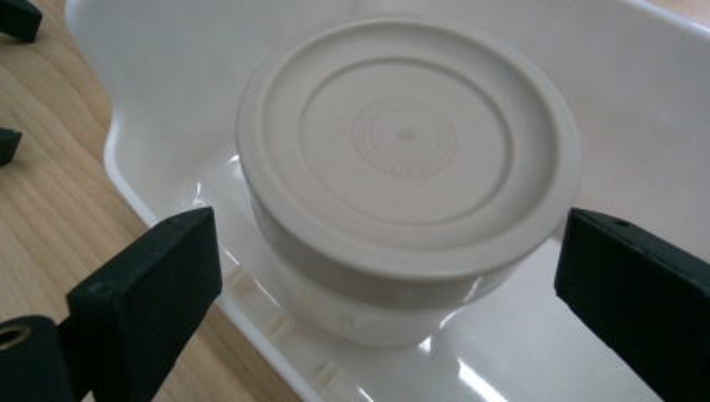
deeper object, the lidded cream container at (x=407, y=158) vs pixel (x=509, y=352)	Pixel (x=509, y=352).
depth at pixel (x=352, y=325)	14cm.
lens-to-pixel (x=593, y=196) distance	15cm.
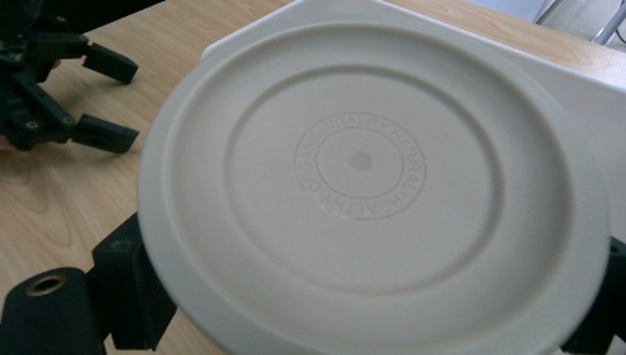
deeper object, pixel (x=18, y=116) vs pixel (x=136, y=160)	Pixel (x=136, y=160).
depth at pixel (x=114, y=321)	7cm.
lens-to-pixel (x=464, y=27) distance	38cm.
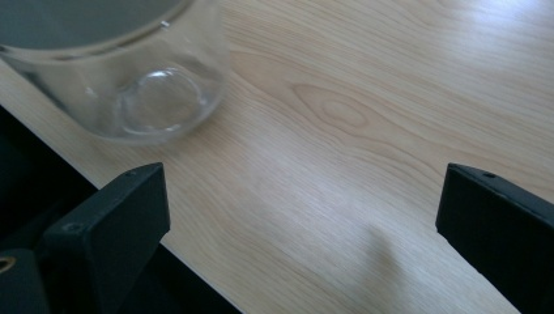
deeper object, pixel (x=477, y=20) vs pixel (x=187, y=132)	Pixel (x=477, y=20).
depth at the jar at (x=133, y=69)	16cm.
lens-to-pixel (x=442, y=13) distance	19cm.
